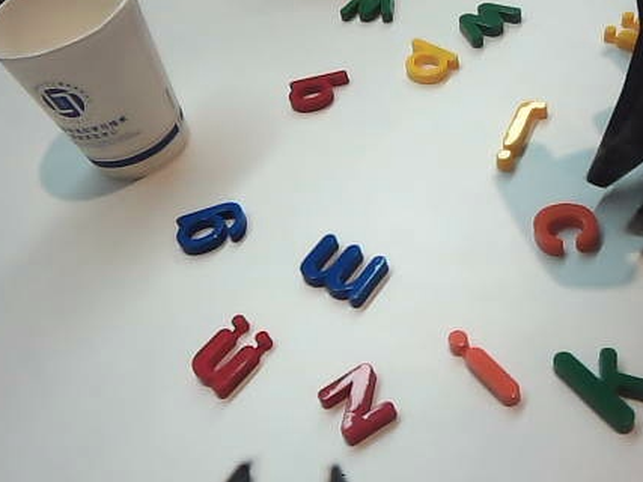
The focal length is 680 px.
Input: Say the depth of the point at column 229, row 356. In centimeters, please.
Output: About 27.0 cm.
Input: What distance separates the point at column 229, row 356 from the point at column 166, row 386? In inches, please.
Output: Best guess: 1.0 in.
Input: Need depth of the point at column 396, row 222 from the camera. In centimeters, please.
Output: Roughly 29.2 cm from the viewpoint.
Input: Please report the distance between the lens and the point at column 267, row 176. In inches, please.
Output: Around 13.1 in.
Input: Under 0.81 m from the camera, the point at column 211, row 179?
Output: Yes.
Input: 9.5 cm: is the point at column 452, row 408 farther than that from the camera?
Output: Yes.
